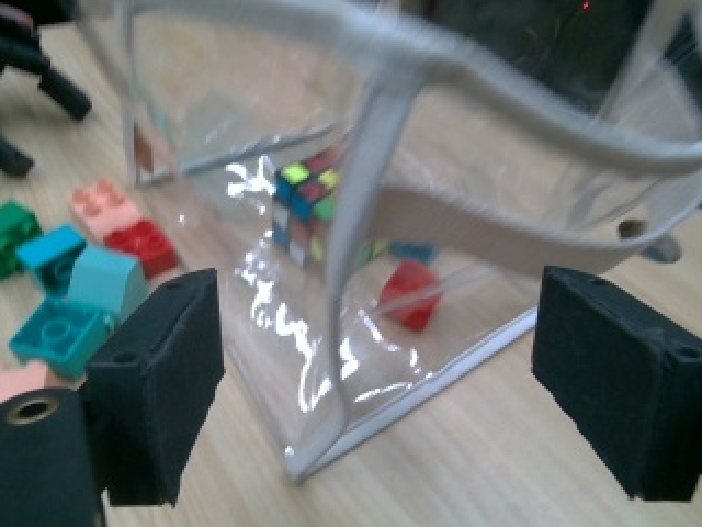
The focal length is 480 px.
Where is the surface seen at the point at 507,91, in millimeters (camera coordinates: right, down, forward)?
(31, -34, 95)

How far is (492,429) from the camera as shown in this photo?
0.850ft

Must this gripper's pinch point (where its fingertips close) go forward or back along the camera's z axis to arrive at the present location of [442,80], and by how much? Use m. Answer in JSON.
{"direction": "back", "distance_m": 0.020}

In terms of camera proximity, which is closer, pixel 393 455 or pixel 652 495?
pixel 652 495

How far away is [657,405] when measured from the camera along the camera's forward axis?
68mm

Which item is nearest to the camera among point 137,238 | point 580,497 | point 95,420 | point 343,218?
point 95,420

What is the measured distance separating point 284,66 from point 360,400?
382 mm

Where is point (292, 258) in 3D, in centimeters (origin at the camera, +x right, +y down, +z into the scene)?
(-3.9, -0.4, 32.3)

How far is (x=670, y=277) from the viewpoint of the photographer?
1.187 ft

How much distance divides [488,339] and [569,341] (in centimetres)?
21.2

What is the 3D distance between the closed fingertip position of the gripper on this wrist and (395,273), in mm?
188

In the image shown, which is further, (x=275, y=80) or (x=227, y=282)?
(x=275, y=80)

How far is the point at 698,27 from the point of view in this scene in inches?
6.04

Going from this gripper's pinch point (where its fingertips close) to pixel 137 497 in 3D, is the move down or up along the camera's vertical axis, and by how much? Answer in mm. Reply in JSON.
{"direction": "down", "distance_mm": 28}

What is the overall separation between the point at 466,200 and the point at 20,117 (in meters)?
0.423

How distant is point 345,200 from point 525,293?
0.837 feet

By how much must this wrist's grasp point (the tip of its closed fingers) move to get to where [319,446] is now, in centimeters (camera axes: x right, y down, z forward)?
(-2.0, 7.6, 10.2)

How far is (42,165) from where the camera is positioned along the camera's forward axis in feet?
1.157

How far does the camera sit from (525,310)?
0.318 metres

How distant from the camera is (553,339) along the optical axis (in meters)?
0.093

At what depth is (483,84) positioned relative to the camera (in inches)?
3.68

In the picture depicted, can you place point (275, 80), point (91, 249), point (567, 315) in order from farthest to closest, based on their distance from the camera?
point (275, 80), point (91, 249), point (567, 315)

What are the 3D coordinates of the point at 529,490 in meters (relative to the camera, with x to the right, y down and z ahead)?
(0.089, 0.113, 0.239)

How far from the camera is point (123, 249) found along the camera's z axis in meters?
0.281

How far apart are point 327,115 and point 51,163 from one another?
235mm

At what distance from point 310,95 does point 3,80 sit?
0.281 m

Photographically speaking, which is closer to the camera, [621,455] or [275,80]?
[621,455]
